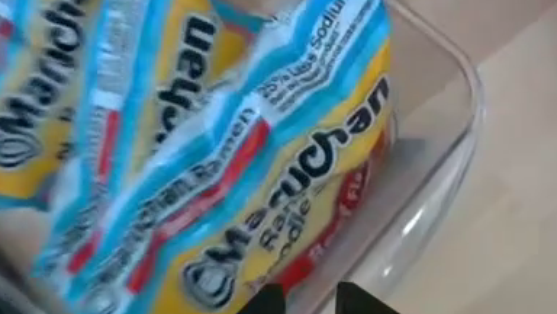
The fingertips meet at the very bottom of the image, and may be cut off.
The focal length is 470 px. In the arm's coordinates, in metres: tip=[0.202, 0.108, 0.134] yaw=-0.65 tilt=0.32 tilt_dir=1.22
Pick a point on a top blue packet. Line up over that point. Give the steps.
Top blue packet: at (232, 199)
Going straight down, the gripper lands at: (308, 265)
Error right in the image ≈ -0.022 m
Error up in the image ≈ 0.024 m
Image right, in the arm's axes = (cos(yaw), sin(yaw)) = (cos(-0.65), sin(-0.65)) = (0.796, -0.605)
Image up, in the arm's axes = (-sin(yaw), cos(yaw)) = (0.605, 0.796)
Move = error right × image right + error up × image up = -0.022 × (0.796, -0.605) + 0.024 × (0.605, 0.796) = (-0.003, 0.032) m
New position = tip + move = (0.202, 0.108) + (-0.003, 0.032) = (0.199, 0.140) m
Distance to move = √((-0.003)² + 0.032²) = 0.032 m
Lined up already (within 0.02 m)? 0.032 ≥ 0.02, so no
